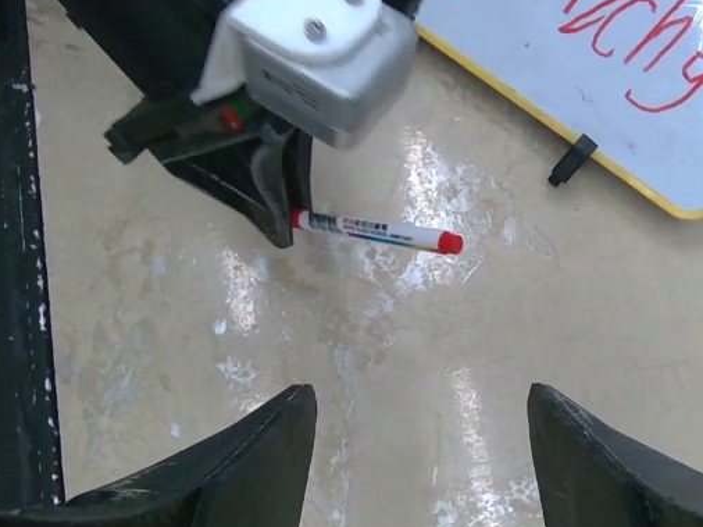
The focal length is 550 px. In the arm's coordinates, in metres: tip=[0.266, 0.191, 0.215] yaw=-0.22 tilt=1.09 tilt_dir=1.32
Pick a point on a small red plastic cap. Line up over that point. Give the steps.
Small red plastic cap: pixel (450, 245)
Where the gripper would land: (408, 428)
Error right in the image: about 0.016 m
Error up in the image: about 0.074 m
Image right, in the arm's axes = (cos(yaw), sin(yaw)) = (cos(-0.22), sin(-0.22)) = (0.976, -0.218)
Image up, in the arm's axes = (-sin(yaw), cos(yaw)) = (0.218, 0.976)
Move = error right * image right + error up * image up = 0.016 * (0.976, -0.218) + 0.074 * (0.218, 0.976) = (0.032, 0.069) m
Goal = tip + move = (0.266, 0.191) + (0.032, 0.069) = (0.298, 0.260) m
Length of the move = sqrt(0.032^2 + 0.069^2) = 0.076 m
Lined up before the move (within 0.02 m)? 0.076 >= 0.02, so no
